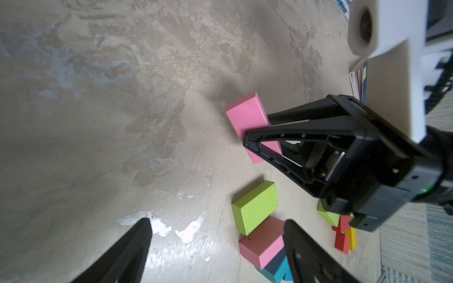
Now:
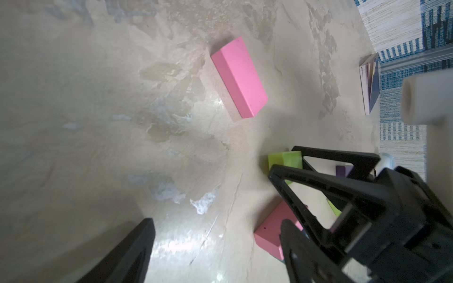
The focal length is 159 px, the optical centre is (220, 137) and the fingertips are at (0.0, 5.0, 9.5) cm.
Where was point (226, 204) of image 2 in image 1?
[211, 230]
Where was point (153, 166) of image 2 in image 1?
[140, 207]
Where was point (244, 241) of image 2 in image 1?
[230, 261]
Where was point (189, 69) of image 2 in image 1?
[169, 115]
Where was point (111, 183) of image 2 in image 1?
[103, 228]
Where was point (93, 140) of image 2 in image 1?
[86, 194]
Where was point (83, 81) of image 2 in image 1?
[75, 146]
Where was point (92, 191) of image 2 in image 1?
[87, 237]
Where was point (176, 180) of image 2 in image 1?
[161, 216]
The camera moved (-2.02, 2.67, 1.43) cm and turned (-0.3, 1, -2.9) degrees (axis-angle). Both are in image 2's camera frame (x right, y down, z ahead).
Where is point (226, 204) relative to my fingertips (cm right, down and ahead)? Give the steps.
In image 1: (211, 230)
Lens distortion: small
Without the rotation = (211, 230) rotated by (0.3, -1, 2.9) degrees = (204, 228)
Shift in y = 228 - 204 = 24 px
Pixels from centre = 228 - 137 = 91 px
Depth = (focal length * move down - pixels from centre * move ahead) / shift = (159 * 2.67 - 91 * 1.43) / 24 = (424.53 - 130.13) / 24 = 294.4 / 24 = 12.3 cm
Right of the camera ≈ 0.5 cm
Down from the camera ≈ 4.8 cm
From the fingertips = (right, down, depth) - fingertips = (0.5, 4.8, 12.3) - (0.0, 5.0, 9.5) = (0.5, -0.2, 2.8) cm
Would closing now pinch that exact spot? no
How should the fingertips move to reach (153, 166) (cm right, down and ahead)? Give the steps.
In image 1: (140, 207)
Lens distortion: small
Without the rotation = (140, 207) rotated by (0.3, -1, 2.9) degrees = (133, 202)
Shift in y = 202 - 166 = 36 px
Pixels from centre = 202 - 137 = 65 px
Depth = (focal length * move down - pixels from centre * move ahead) / shift = (159 * 2.67 - 65 * 1.43) / 36 = (424.53 - 92.95) / 36 = 331.58 / 36 = 9.2 cm
Right of the camera = (x - centre x) * depth / focal length = (153 - 220) * 9.2 / 159 = -3.9 cm
Down from the camera = (y - centre y) * depth / focal length = (166 - 137) * 9.2 / 159 = 1.7 cm
From the fingertips = (right, down, depth) - fingertips = (-3.9, 1.7, 9.2) - (0.0, 5.0, 9.5) = (-3.9, -3.3, -0.3) cm
Would closing now pinch that exact spot? no
